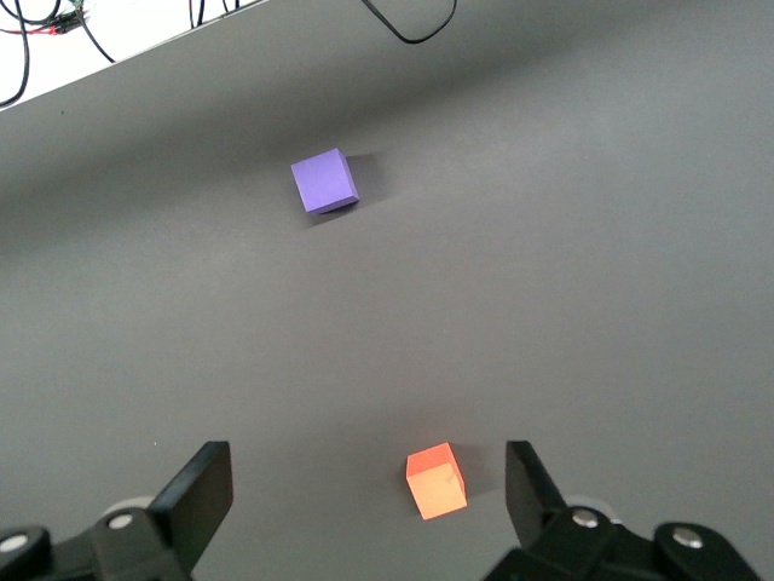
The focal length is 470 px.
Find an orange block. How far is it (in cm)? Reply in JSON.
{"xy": [438, 479], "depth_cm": 59.7}
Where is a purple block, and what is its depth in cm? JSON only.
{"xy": [323, 180], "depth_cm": 56.9}
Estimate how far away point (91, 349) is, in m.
0.676
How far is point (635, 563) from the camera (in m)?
0.099
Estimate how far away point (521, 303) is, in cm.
62.3
